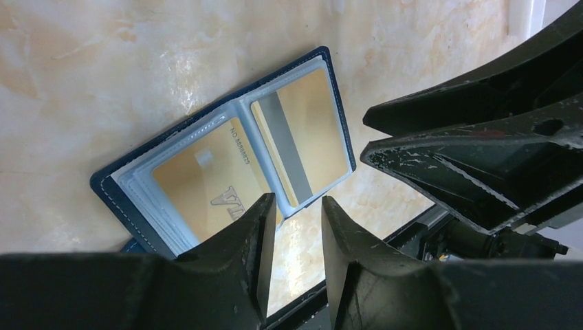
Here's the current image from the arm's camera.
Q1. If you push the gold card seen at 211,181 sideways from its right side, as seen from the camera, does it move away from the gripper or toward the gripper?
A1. Away from the gripper.

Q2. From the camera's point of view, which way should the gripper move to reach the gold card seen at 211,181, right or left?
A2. Left.

